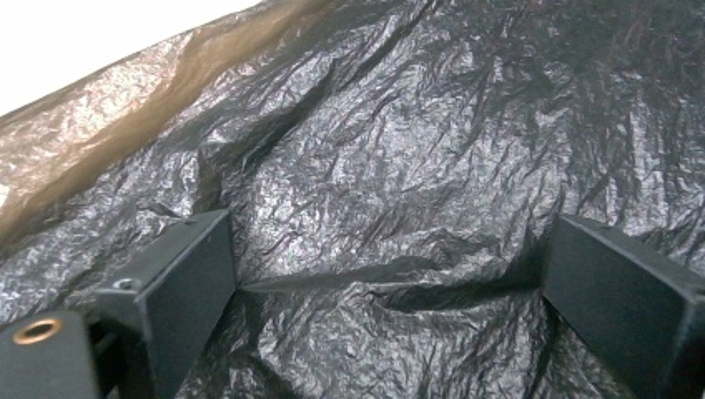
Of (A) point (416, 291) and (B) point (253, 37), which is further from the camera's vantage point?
(B) point (253, 37)

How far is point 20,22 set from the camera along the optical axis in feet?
0.501

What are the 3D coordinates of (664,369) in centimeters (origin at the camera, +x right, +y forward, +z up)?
(5.4, 6.3, -3.0)

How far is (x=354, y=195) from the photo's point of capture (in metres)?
0.108

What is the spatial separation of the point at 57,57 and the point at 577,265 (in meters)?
0.193

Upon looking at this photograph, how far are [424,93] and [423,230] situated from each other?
0.172ft

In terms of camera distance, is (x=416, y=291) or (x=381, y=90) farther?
(x=381, y=90)

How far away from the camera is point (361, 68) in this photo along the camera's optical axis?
0.430 feet

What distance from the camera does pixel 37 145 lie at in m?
0.104

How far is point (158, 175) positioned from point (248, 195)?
0.027 meters

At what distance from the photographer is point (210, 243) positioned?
80 millimetres

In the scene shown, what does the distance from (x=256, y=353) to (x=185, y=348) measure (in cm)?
2.1

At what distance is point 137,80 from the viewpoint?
0.118 m

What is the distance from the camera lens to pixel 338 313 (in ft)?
0.298

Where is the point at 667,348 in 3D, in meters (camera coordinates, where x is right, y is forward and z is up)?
(0.054, 0.062, -0.026)

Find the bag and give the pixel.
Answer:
(399,183)

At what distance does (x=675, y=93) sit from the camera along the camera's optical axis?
0.123m
